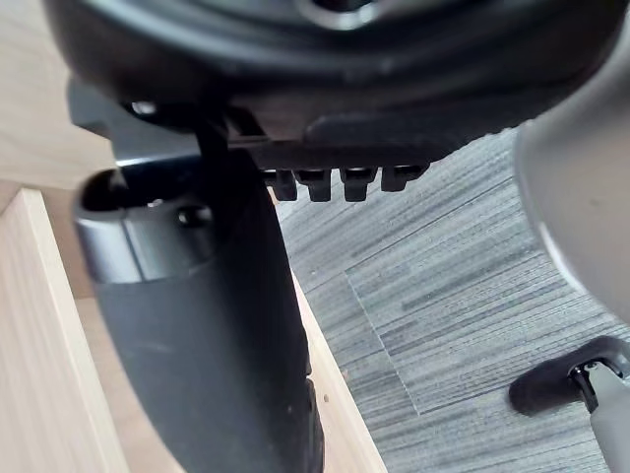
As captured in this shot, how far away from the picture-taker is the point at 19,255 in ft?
1.014

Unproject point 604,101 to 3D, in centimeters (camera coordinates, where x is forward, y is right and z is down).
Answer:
(11.8, 11.5, -5.7)

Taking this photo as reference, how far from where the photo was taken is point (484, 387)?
54.6cm

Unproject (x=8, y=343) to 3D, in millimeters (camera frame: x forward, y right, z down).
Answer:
(317, -347, 114)

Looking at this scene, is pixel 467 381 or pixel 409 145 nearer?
pixel 409 145

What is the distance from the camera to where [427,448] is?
0.584 metres

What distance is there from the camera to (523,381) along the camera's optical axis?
1.711 feet

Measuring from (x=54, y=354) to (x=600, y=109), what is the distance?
44.0 centimetres

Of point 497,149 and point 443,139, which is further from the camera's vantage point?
point 497,149

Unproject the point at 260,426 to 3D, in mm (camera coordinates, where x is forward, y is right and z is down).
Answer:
(64, -13, 40)

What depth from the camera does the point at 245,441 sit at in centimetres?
6.3

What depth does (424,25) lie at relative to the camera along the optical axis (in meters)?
0.039

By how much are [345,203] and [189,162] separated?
62.9 cm

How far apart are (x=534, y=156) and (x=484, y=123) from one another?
136 mm

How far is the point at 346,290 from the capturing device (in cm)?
66.3

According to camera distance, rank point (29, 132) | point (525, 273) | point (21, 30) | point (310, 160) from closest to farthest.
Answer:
point (310, 160)
point (21, 30)
point (29, 132)
point (525, 273)

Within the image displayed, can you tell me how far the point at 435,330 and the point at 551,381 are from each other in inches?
7.75

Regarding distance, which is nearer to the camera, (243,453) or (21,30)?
(243,453)

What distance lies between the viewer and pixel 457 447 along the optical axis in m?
0.562

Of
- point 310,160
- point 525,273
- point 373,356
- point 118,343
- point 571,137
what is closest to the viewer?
point 118,343

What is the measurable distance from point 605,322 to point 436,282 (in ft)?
0.868

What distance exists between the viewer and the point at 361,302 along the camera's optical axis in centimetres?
64.8

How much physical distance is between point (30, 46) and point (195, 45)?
0.307m
